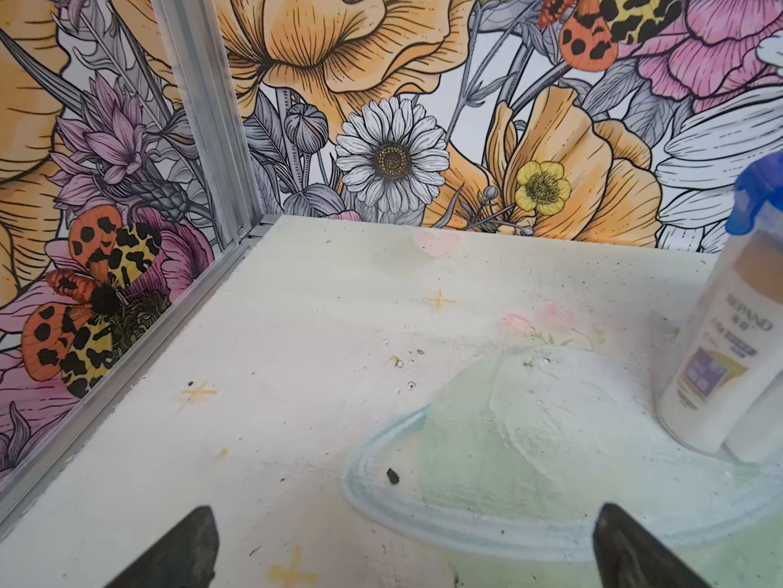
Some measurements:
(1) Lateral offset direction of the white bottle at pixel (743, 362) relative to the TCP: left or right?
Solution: right
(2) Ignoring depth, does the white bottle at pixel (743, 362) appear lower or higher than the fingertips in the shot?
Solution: higher
